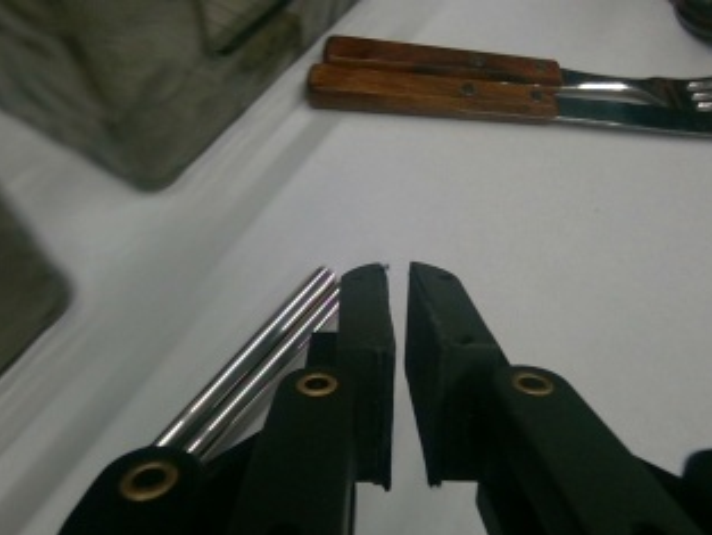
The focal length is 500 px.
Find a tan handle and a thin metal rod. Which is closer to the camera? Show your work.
Tan handle: pixel (349, 51), depth ≈ 19.1 cm
Thin metal rod: pixel (319, 285), depth ≈ 15.6 cm
Compare the depths: 15.6 < 19.1
Closer: thin metal rod
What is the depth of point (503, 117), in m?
0.194
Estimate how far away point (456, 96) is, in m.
0.188
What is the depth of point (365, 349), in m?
0.074
